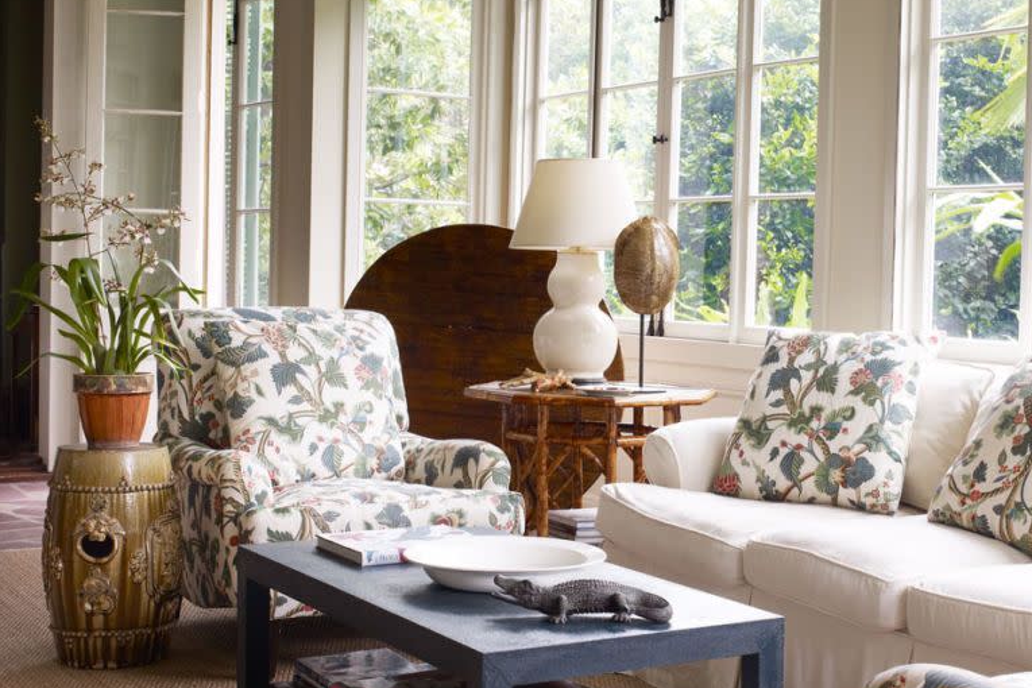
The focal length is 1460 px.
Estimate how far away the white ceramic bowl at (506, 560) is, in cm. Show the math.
Opposite edges: (403, 554), (605, 561)
Real size ~ 37.6 cm
Size in the image = sqrt((605 - 403)**2 + (561 - 554)**2) = 202 px
Depth = focal length * real size / size in the image = 1460 * 37.6 / 202 = 271.8 cm
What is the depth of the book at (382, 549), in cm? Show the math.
Opposite edges: (316, 543), (466, 532)
Real size ~ 30.0 cm
Size in the image = sqrt((466 - 316)**2 + (543 - 532)**2) = 150 px
Depth = focal length * real size / size in the image = 1460 * 30.0 / 150 = 292.0 cm
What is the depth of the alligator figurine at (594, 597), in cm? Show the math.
Opposite edges: (502, 597), (668, 601)
Real size ~ 27.2 cm
Size in the image = sqrt((668 - 502)**2 + (601 - 597)**2) = 166 px
Depth = focal length * real size / size in the image = 1460 * 27.2 / 166 = 239.2 cm
